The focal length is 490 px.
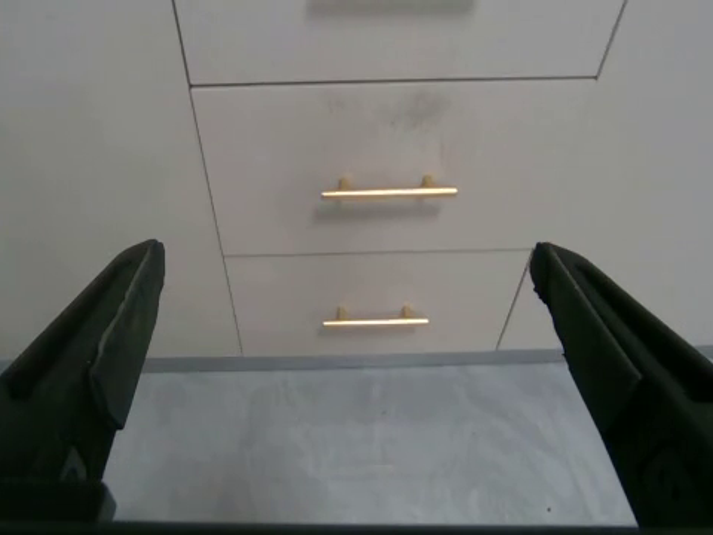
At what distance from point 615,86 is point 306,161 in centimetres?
33.0

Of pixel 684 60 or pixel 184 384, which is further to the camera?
pixel 184 384

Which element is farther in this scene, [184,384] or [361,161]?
[184,384]

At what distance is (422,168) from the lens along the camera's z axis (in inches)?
22.32

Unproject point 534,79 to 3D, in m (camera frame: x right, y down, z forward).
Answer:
(0.178, -0.190, 0.505)

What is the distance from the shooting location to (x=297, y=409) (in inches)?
28.96

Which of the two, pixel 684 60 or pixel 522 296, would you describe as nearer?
pixel 684 60

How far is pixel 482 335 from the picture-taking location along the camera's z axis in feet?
2.69

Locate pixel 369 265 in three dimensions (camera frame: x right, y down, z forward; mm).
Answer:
(16, -3, 674)

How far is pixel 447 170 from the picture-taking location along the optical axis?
22.55 inches

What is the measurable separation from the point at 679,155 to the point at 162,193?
0.61 metres

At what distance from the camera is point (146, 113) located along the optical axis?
486 millimetres

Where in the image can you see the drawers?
(392, 164)

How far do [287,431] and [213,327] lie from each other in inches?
7.75

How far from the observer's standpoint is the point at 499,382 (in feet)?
2.62

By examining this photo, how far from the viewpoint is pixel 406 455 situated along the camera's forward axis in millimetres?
696

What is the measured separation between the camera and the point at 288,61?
0.46m

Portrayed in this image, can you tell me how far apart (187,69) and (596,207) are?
512 mm
